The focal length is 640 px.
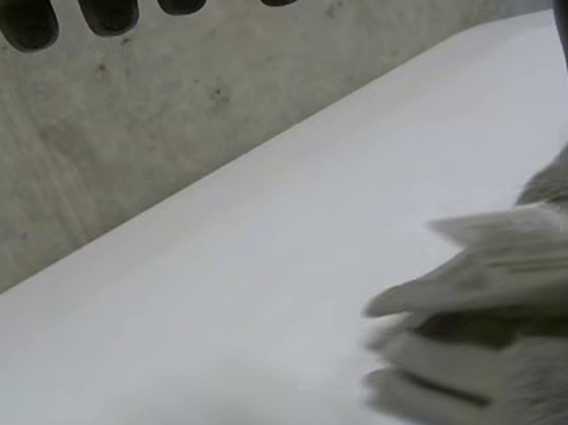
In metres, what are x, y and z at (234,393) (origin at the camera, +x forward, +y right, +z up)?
(0.302, -0.023, -0.085)

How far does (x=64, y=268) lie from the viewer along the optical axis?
61.4 cm

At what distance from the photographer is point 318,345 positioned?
308mm

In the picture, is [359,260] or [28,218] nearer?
[359,260]

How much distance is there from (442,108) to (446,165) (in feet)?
0.54

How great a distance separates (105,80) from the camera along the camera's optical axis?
66.6 centimetres

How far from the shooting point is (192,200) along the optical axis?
65.5 cm

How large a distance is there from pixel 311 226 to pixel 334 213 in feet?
0.06

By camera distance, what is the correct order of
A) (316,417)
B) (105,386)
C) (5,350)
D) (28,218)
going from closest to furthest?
1. (316,417)
2. (105,386)
3. (5,350)
4. (28,218)

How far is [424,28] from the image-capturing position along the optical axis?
3.041 ft

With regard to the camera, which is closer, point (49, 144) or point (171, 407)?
point (171, 407)

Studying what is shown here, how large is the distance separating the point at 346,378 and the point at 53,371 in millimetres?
223

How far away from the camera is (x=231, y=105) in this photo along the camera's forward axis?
75.2cm

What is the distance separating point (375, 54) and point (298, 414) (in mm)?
691

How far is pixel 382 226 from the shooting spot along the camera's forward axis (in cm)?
40.6

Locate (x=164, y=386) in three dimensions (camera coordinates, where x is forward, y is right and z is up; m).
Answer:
(0.338, -0.062, -0.091)

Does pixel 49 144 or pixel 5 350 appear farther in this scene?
pixel 49 144

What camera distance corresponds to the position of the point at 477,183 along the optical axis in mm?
404

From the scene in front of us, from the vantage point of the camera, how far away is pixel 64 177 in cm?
64.7

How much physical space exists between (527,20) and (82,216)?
620 millimetres

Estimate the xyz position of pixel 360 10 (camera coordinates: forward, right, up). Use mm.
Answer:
(856, 103, 271)

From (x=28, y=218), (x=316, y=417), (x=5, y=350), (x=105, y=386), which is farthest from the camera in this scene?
(x=28, y=218)

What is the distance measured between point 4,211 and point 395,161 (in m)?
0.37
